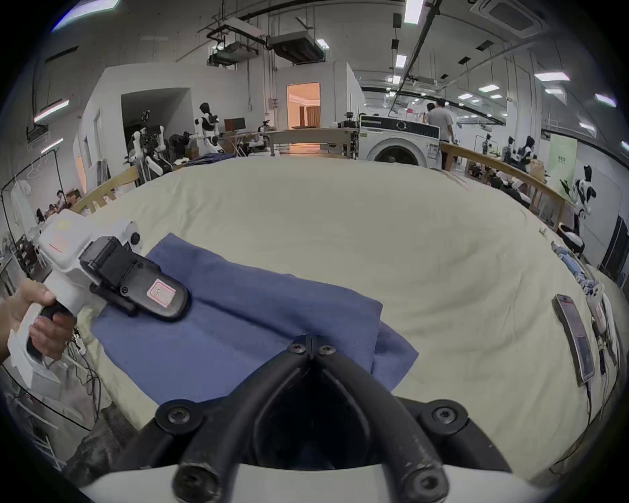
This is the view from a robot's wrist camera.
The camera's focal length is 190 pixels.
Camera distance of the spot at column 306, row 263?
roughly 21.1 centimetres

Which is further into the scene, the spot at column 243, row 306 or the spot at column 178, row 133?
the spot at column 178, row 133

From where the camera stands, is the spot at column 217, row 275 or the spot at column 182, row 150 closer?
the spot at column 217, row 275

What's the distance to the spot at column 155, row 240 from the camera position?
roughly 25.5 centimetres

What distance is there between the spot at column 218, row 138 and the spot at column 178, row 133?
roughly 184.6 centimetres

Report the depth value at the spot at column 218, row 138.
roughly 317.1 centimetres

